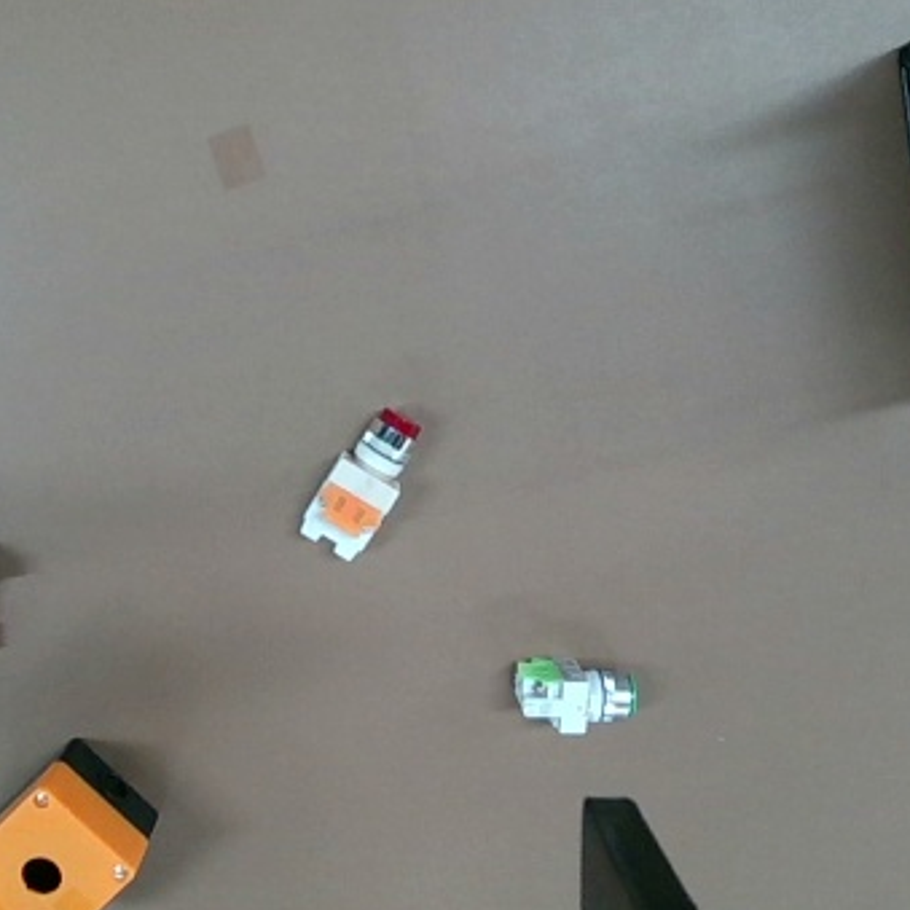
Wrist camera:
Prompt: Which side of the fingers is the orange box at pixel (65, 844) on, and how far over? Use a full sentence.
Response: The left-right offset of the orange box at pixel (65, 844) with respect to the end effector is 14.1 cm left.

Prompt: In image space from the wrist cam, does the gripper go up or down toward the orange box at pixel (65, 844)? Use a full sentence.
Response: Per the wrist feed, pointing the jaws at the orange box at pixel (65, 844) needs a move down.

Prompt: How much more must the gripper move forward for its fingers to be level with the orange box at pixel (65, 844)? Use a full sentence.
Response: Measured along the approach axis, the fingertips are short of the orange box at pixel (65, 844) by 37.6 cm.

